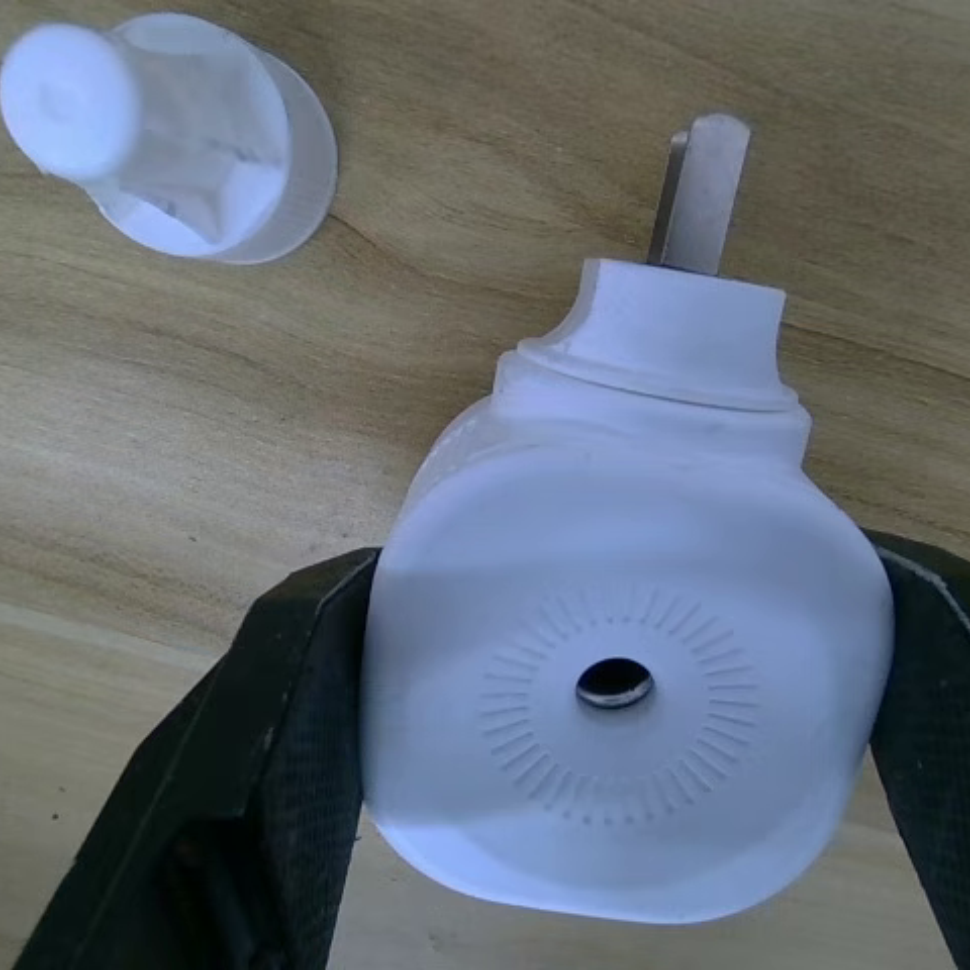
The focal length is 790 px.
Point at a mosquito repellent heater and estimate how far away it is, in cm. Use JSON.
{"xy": [625, 690], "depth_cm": 8.5}
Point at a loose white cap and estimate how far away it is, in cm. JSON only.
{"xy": [178, 140], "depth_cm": 8.1}
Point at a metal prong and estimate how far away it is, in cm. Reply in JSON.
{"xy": [700, 195], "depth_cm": 8.6}
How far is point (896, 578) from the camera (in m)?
0.085
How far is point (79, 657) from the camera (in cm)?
13.3
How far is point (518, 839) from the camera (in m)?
0.086
